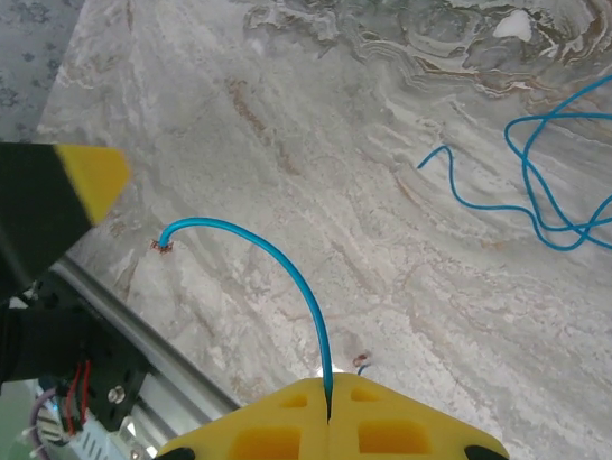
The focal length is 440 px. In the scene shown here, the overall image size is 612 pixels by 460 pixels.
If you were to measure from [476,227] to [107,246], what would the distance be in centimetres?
34.9

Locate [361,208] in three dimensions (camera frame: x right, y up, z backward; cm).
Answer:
(3.6, 1.4, -28.3)

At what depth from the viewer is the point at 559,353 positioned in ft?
0.680

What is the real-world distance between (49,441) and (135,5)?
1.506ft

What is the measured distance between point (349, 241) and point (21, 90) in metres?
0.544

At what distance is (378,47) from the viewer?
296mm

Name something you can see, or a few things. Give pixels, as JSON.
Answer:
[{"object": "thin blue cable", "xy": [283, 259]}]

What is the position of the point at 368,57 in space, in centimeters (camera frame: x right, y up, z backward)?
(4.3, 11.8, -30.0)

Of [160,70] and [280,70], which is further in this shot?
[160,70]

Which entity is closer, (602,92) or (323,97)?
(602,92)

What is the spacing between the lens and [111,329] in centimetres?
39.7

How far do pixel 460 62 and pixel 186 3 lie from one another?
0.293 meters

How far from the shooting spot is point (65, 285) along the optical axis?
45.0cm

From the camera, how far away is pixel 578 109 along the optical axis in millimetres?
221

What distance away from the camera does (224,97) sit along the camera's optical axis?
37.5 cm

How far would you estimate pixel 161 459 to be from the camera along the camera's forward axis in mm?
62

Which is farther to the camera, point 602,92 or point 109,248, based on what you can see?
point 109,248

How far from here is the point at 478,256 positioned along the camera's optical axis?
23.7 cm
